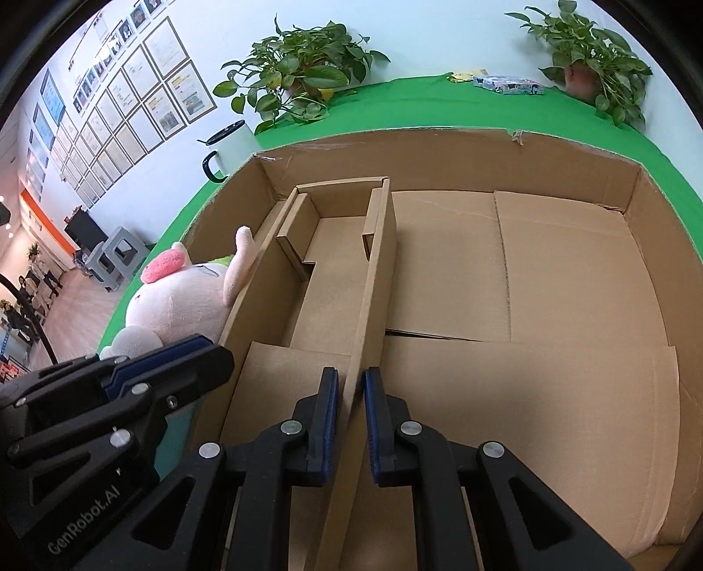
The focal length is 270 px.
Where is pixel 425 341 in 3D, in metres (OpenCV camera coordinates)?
(0.049, 0.024, 0.172)

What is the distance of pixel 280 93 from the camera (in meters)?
0.58

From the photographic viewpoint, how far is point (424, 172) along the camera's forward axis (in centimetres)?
23.6

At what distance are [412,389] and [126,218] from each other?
2.80 m

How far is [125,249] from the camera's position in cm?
192.4

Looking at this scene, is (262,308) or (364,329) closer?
(364,329)

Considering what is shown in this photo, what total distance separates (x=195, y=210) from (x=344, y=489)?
537 mm

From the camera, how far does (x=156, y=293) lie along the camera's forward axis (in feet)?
0.40

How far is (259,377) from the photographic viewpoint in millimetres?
139

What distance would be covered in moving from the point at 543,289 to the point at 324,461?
18.4 centimetres

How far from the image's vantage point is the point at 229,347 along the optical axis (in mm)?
137

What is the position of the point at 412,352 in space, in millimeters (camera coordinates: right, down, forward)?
(40, 30, 171)

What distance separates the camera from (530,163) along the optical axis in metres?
0.18

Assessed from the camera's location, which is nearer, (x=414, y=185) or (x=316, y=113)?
(x=414, y=185)

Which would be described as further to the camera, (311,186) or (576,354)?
(311,186)

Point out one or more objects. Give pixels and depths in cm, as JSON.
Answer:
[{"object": "cardboard divider insert", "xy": [338, 264], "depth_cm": 18.7}, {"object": "white mug", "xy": [229, 147], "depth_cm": 34.8}, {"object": "pink plush pig", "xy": [176, 303], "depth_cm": 12.1}, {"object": "large open cardboard box", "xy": [440, 141], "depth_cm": 20.3}]

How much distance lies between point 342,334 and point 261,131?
78.3 centimetres

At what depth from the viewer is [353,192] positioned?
0.19 metres
